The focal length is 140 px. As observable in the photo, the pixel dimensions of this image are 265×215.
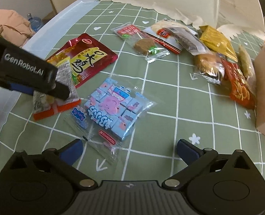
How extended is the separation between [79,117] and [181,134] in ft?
0.387

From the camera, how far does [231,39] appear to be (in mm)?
279

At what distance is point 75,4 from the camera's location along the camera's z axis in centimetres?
37.6

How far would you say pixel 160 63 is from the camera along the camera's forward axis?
0.703ft

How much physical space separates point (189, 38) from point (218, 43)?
5.9cm

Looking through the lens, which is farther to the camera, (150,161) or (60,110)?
(60,110)

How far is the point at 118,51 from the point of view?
22.5cm

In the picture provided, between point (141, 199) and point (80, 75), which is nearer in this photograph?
point (141, 199)

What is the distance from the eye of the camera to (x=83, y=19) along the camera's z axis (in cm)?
29.7

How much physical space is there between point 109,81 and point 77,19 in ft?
0.835

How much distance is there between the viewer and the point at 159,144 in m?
0.151

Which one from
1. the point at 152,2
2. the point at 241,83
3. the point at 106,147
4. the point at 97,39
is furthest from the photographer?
the point at 152,2

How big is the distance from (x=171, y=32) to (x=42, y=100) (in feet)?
0.757

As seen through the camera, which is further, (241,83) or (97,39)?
(97,39)

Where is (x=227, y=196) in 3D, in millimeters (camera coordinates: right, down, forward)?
(38, 36, 40)

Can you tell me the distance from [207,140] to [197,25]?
0.918 ft

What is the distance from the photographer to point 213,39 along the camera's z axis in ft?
0.695

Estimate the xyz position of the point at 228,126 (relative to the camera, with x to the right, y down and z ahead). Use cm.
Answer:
(12.8, 2.6, 16.1)

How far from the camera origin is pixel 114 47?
0.757 ft

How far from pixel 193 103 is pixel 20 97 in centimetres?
26.0

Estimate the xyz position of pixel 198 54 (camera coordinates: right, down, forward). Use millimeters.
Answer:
(104, -83, 201)

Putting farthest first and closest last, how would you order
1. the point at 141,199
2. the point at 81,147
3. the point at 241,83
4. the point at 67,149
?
the point at 241,83, the point at 81,147, the point at 67,149, the point at 141,199

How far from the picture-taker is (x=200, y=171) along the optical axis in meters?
0.063
